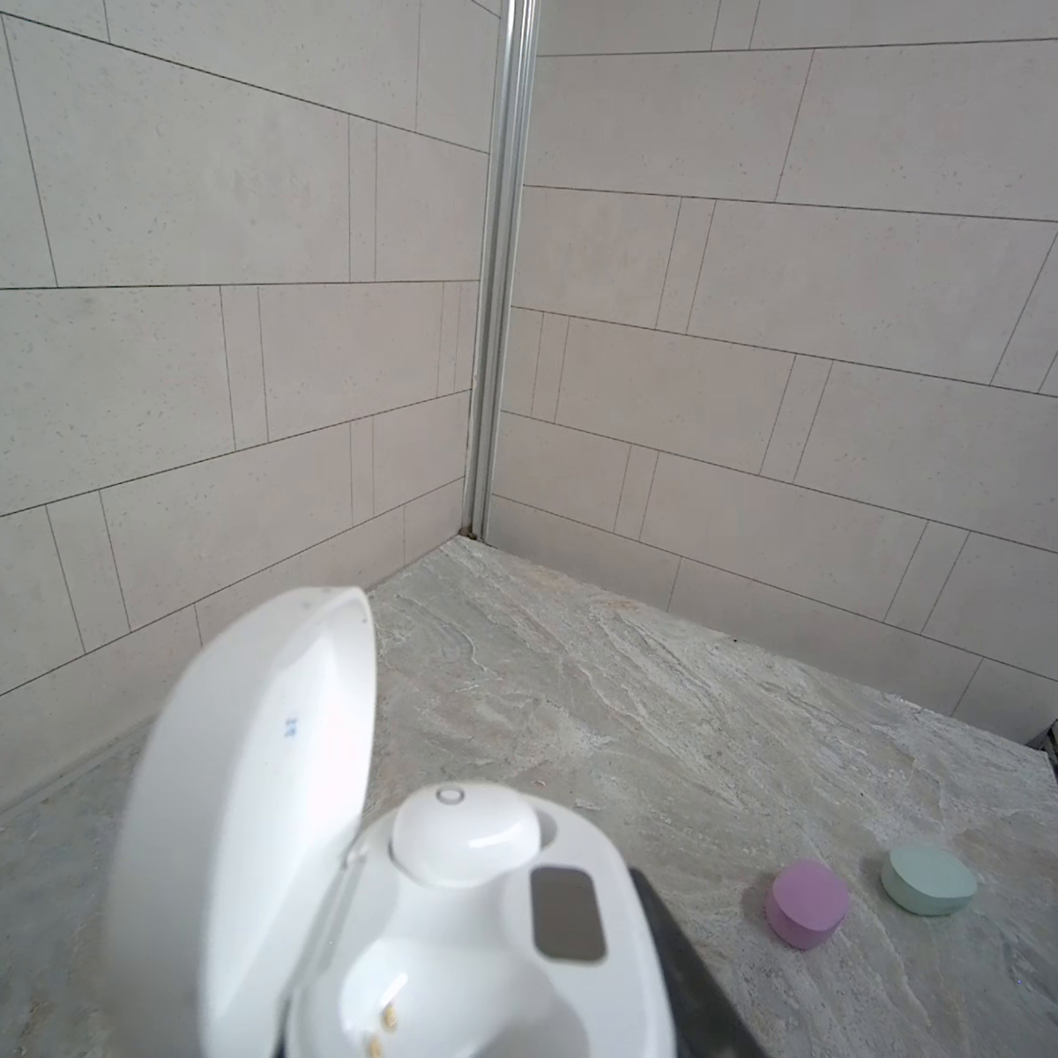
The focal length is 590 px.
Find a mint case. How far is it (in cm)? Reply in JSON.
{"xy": [927, 880], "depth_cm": 42.6}
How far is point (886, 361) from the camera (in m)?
0.61
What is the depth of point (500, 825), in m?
0.08
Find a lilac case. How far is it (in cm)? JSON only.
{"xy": [805, 902], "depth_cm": 40.3}
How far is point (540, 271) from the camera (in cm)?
76.4
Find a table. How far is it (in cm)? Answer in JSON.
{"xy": [627, 697], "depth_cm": 60.5}
